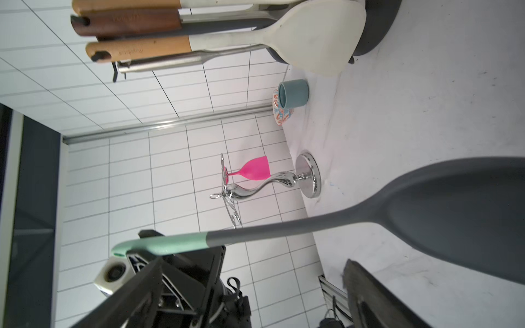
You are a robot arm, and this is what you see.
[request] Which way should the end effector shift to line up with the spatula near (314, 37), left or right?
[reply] Right
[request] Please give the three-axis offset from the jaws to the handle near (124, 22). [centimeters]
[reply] Left: 15.5cm, up: 13.1cm and forward: 19.8cm
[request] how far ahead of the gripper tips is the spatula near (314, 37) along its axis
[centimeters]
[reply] Approximately 24.0cm
